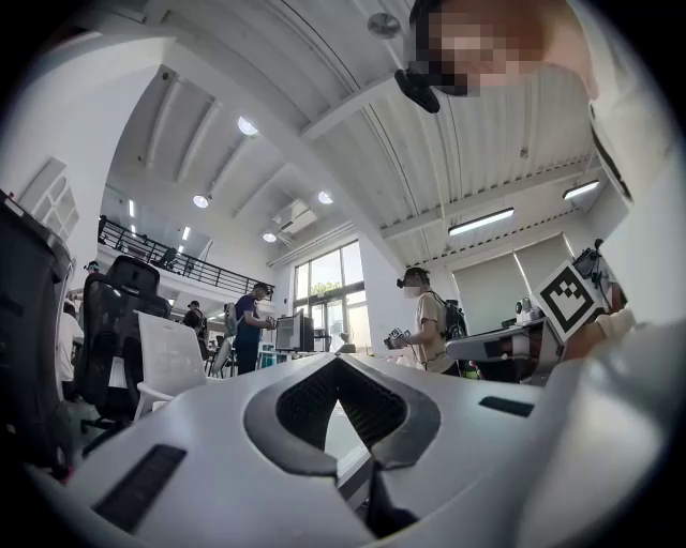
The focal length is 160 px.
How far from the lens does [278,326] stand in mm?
2186

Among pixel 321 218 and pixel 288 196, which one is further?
pixel 321 218

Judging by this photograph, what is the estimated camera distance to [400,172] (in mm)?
1737

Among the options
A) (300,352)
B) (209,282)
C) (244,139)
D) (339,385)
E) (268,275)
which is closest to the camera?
(339,385)

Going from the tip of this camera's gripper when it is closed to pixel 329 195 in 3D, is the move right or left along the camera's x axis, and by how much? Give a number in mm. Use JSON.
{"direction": "left", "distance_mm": 125}

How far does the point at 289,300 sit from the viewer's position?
6580mm

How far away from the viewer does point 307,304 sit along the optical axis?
6.243 meters

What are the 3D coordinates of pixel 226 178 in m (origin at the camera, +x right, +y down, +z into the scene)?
(-3.949, -3.357, 4.465)

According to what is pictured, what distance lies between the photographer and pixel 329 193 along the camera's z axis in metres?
1.720

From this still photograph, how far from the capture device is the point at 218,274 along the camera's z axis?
5215mm

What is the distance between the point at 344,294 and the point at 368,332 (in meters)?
1.492

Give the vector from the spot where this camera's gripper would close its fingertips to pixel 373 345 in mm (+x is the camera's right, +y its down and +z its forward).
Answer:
(902, 1879, 3987)

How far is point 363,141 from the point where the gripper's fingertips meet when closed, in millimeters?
1948

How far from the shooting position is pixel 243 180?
15.442ft

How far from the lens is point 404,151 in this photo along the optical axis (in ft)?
4.858

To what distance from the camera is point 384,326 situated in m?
4.109

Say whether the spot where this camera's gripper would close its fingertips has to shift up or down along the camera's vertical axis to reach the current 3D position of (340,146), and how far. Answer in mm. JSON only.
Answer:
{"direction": "up", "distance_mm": 1405}

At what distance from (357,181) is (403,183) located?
0.615 m

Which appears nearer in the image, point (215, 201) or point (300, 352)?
point (300, 352)

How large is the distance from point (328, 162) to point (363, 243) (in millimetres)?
3938

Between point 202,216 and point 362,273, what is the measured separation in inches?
253.03

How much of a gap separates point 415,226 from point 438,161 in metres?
1.078

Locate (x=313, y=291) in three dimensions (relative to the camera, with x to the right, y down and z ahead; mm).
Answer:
(-1040, 707, 6299)

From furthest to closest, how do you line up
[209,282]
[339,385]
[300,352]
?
[209,282] > [300,352] > [339,385]

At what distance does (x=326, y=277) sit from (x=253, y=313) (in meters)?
4.461

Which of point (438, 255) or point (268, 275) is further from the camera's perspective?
point (268, 275)

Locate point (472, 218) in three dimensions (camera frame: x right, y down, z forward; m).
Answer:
(2.500, -1.043, 2.460)
